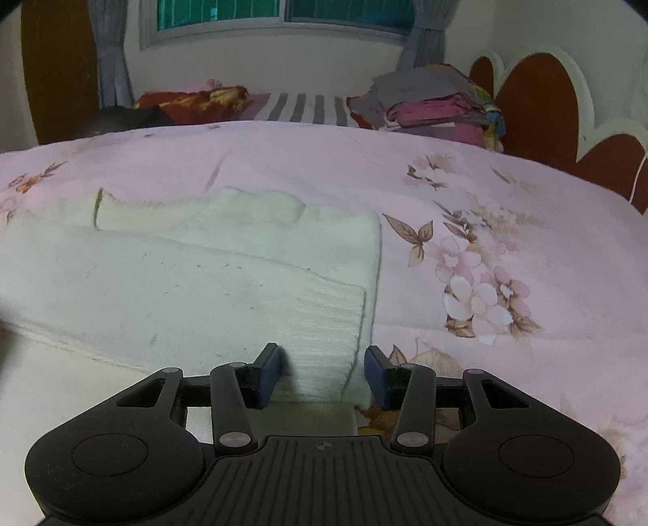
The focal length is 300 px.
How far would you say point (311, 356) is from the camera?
15.9 centimetres

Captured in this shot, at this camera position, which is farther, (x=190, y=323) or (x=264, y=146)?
(x=264, y=146)

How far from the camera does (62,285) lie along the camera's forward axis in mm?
175

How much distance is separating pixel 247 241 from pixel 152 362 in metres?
0.113

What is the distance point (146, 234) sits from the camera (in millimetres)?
219

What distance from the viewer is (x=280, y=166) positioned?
0.307 metres

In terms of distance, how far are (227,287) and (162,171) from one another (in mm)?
203

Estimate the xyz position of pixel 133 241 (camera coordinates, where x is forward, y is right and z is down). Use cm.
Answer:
(21.1, -15.3, -3.1)

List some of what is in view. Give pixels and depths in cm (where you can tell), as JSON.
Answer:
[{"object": "curtained window", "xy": [283, 11]}, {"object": "bedspread", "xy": [527, 203], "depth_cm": 32.5}, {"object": "striped pillow", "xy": [312, 108], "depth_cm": 133.7}, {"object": "scalloped brown headboard", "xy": [535, 114], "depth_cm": 89.0}]

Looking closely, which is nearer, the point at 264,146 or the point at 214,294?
the point at 214,294

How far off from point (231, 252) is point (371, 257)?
10.3 centimetres

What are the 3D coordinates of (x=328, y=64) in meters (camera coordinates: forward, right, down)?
(1.446, 0.040, -1.265)

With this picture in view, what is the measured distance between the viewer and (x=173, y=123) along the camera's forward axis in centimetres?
91.6

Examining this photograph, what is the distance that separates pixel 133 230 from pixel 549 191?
553 mm

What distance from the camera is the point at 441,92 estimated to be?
103.3 cm

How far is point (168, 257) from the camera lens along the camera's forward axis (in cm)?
20.3

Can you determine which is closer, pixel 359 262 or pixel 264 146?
pixel 359 262

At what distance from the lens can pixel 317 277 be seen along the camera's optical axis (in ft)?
0.656
